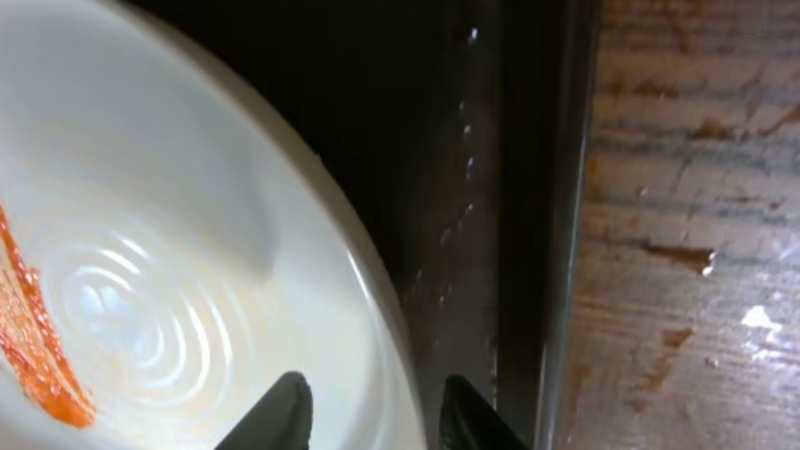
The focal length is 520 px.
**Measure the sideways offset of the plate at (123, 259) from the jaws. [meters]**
0.065m left

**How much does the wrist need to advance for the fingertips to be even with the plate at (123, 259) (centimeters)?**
4.5cm

